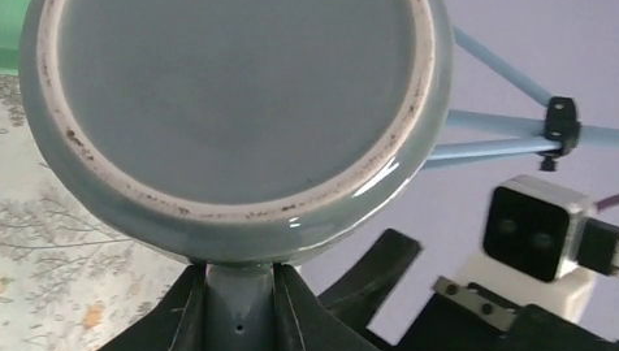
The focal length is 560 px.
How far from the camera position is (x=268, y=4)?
0.389 feet

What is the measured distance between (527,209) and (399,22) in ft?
0.623

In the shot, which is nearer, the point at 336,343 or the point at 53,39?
the point at 336,343

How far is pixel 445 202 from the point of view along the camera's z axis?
807 millimetres

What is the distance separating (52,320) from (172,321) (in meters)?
0.266

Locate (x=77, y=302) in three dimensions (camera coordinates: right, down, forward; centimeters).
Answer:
(-14.8, 8.1, 34.0)

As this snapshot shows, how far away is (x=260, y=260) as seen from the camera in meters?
0.115

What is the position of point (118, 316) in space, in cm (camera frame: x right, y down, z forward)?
(-13.7, 10.2, 38.6)

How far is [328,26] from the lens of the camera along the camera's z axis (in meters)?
0.118

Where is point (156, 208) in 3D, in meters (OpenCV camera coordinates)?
(-0.030, 0.006, 0.105)

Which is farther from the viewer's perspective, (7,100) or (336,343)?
(7,100)

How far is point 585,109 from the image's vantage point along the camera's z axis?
30.00 inches

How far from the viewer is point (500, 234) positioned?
0.963 ft

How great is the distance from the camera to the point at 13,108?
0.270m

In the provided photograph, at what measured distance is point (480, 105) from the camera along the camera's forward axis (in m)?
0.803

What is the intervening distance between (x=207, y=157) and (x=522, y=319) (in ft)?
0.664

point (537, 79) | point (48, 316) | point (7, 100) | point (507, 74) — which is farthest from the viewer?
point (537, 79)

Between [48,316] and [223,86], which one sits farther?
[48,316]

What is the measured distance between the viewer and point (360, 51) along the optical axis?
118 millimetres

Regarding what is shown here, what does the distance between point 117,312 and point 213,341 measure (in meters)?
0.298

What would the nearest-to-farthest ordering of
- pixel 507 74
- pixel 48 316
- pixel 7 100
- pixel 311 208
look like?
pixel 311 208, pixel 7 100, pixel 48 316, pixel 507 74
